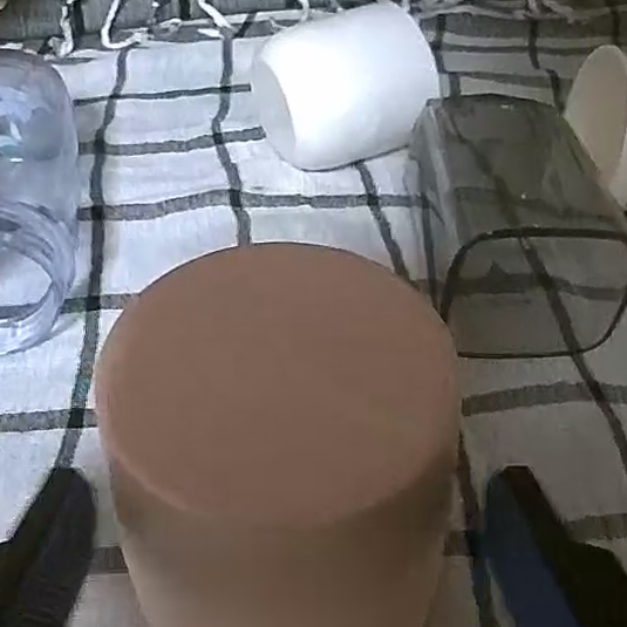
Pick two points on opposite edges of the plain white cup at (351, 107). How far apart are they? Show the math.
True span ≈ 6.4 cm
Endpoints: (325, 16), (367, 159)
Span in pixels = √((367 − 325)² + (159 − 16)²) = 149 px
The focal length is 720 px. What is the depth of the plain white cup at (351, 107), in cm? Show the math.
Distance = focal length × true span / span in pixels = 720 × 6.4 / 149 = 30.9 cm
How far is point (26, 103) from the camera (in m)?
0.251
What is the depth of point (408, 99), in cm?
29.1
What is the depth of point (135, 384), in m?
0.108
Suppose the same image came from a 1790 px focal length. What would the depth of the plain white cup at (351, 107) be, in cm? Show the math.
Distance = focal length × true span / span in pixels = 1790 × 6.4 / 149 = 76.9 cm
